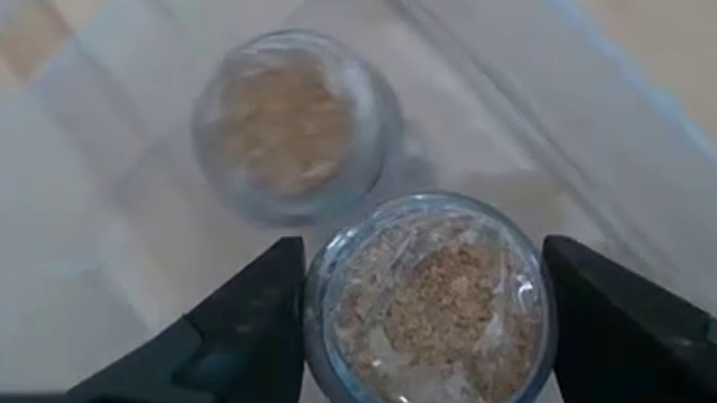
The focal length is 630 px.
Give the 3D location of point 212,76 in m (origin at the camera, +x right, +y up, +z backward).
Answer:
(-0.043, 0.037, -0.184)

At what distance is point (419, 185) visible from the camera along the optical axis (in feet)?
0.55

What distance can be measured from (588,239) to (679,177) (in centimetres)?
2.8

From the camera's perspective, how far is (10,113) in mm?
205

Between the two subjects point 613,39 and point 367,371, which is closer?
point 367,371

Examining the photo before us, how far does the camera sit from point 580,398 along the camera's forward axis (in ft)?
0.27

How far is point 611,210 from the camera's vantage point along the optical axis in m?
0.16

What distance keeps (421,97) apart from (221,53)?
0.06 metres

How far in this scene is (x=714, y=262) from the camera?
153 millimetres

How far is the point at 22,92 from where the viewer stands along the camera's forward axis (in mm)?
204

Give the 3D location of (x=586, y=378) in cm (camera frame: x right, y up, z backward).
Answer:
(2.9, -2.3, -8.1)

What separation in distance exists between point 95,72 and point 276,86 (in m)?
0.08

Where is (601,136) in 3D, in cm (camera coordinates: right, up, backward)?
(6.3, 1.7, -16.0)

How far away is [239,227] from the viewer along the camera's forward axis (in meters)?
0.18

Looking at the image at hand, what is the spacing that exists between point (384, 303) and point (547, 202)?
3.37 inches

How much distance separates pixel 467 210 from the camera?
9.3cm

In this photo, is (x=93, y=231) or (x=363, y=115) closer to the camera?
(x=363, y=115)

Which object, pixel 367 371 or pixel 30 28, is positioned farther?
pixel 30 28

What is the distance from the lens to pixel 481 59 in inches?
6.55

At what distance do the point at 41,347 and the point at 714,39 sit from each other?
0.702 feet

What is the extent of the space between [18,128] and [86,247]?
0.05 m

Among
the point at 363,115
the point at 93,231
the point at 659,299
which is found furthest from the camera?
the point at 93,231

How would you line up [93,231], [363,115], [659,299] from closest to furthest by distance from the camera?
[659,299], [363,115], [93,231]
